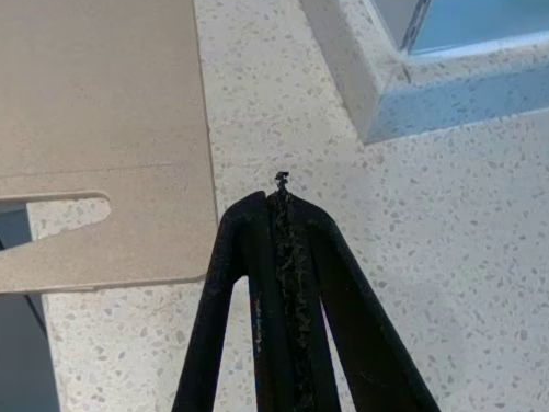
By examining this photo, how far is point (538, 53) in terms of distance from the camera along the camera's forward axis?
36.9 centimetres

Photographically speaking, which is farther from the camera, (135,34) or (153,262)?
(135,34)

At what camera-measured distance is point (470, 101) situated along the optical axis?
376 mm

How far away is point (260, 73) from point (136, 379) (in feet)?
0.60

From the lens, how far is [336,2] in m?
0.36

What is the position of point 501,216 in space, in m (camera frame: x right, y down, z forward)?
(0.112, 0.006, 0.365)

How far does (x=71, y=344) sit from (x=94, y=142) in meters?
0.10

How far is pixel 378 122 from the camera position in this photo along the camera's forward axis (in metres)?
0.36

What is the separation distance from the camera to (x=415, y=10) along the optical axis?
32.3 centimetres

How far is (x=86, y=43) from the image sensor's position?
38.3cm

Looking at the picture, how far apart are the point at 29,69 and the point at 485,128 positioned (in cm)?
24.7

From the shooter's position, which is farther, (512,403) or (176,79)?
(176,79)

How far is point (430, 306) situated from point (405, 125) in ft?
0.32

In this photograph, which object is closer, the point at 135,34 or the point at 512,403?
the point at 512,403

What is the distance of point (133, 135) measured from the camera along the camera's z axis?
0.35 m

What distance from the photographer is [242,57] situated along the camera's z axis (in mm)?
393

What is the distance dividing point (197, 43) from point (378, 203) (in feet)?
0.44

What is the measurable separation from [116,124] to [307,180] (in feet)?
0.33

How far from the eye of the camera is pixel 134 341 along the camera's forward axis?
0.30 metres

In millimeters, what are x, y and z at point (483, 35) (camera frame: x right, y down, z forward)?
(99, -82, 355)

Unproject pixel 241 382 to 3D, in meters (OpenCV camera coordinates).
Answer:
(-0.015, 0.076, 0.299)
